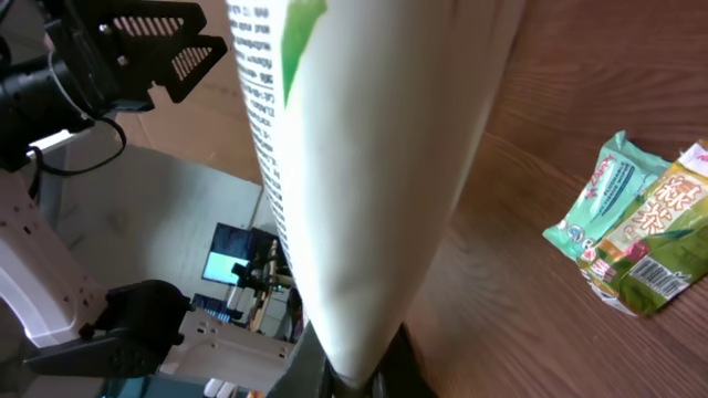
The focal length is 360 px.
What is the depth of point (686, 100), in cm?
30.9
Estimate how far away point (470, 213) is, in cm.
54.8
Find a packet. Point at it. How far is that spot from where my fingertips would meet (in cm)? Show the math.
Where the fingertips would meet: at (350, 328), depth ≈ 9.5 cm
Packet: at (627, 169), depth ≈ 31.0 cm
Ahead = object depth - fingertip depth = 31.0 - 9.5 = 21.5 cm
Right of the fingertips ≈ 24.2 cm
Down from the fingertips ≈ -5.9 cm
Straight-line distance = sqrt(ahead^2 + right^2 + down^2) = sqrt(21.5^2 + 24.2^2 + (-5.9)^2) = 32.9 cm
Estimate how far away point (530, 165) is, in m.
0.461
